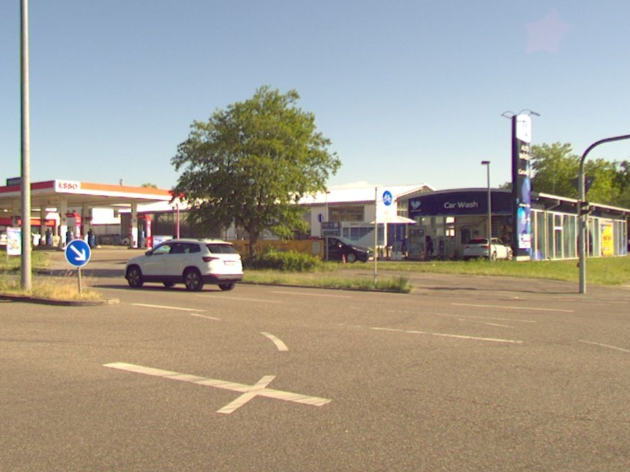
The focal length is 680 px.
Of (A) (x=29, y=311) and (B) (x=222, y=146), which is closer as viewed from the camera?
(A) (x=29, y=311)

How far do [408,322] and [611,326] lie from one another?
145 inches

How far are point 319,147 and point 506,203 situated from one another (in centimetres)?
1295

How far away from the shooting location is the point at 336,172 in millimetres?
33914

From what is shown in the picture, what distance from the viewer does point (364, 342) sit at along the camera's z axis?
954 cm

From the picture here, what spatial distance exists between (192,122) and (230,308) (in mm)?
21583

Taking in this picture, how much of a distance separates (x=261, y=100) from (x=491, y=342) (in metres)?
23.2

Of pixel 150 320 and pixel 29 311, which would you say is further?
pixel 29 311

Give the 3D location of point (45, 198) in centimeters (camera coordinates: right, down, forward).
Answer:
(-2527, -339, 6088)

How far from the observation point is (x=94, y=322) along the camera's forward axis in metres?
11.3

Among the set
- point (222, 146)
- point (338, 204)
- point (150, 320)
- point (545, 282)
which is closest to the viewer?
point (150, 320)

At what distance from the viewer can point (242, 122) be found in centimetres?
3088

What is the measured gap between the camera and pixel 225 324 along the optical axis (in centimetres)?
1135

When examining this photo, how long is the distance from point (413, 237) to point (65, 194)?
30255 mm

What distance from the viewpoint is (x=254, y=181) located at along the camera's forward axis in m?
30.5

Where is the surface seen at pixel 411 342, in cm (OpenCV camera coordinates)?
(132, 145, 987)

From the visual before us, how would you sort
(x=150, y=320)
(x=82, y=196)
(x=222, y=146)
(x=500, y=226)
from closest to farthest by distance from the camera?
1. (x=150, y=320)
2. (x=222, y=146)
3. (x=500, y=226)
4. (x=82, y=196)

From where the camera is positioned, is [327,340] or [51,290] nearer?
[327,340]

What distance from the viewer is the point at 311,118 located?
35233 mm

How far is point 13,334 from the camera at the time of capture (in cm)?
978

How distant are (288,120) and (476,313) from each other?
18557mm

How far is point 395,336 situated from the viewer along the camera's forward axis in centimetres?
1040

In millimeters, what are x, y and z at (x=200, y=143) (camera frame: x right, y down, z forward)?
(-6062, -4769, 35363)
